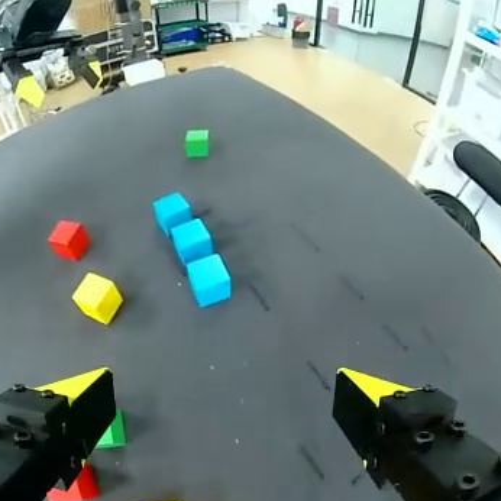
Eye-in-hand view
Can you estimate how wide the blue cube seen at (212, 283) actually is?
A: 0.070 m B: 0.143 m C: 0.034 m
C
Need depth of the red cube seen at (70, 239) from the camera.
A: 0.285 m B: 0.081 m C: 0.534 m D: 0.152 m
A
Give me the range from the camera to the blue cube seen at (212, 283).
A: 0.137 m B: 0.252 m
B
